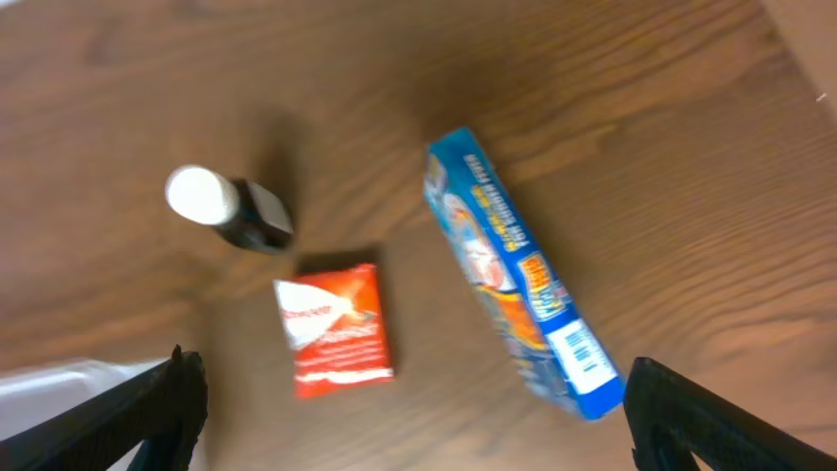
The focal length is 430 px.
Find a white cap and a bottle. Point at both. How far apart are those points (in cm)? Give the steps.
White cap: pixel (202, 195), depth ~ 24.1 cm
Bottle: pixel (230, 204), depth ~ 25.2 cm
Difference in the image plane ~ 1.3 cm
Depth difference = 25.2 - 24.1 = 1.1 cm
Straight-line distance = sqrt(difference in the image plane**2 + depth difference**2) = sqrt(1.3**2 + 1.1**2) = 1.7 cm
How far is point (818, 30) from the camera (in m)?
0.33
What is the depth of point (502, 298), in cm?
26.4
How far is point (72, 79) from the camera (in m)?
0.38
